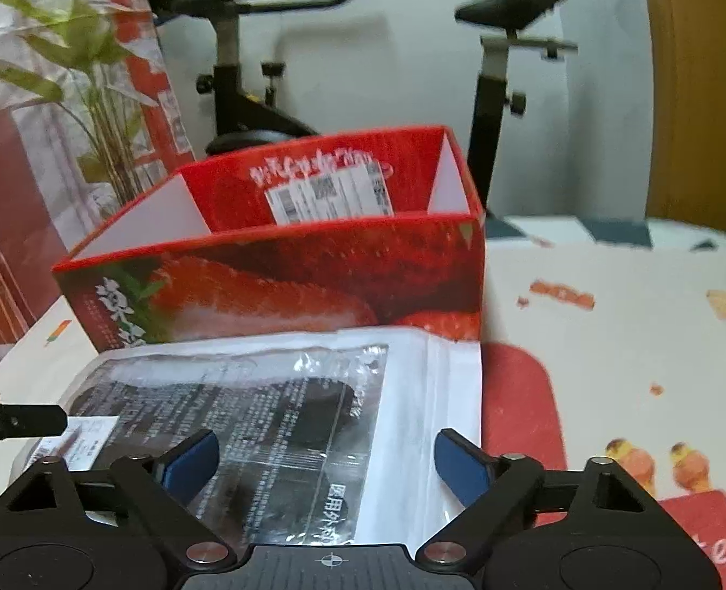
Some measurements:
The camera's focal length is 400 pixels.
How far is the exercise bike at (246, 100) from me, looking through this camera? 82.4 centimetres
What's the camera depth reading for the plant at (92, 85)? 51.4 centimetres
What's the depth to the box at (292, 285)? 22.2 centimetres
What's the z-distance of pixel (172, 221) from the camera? 40.0 centimetres
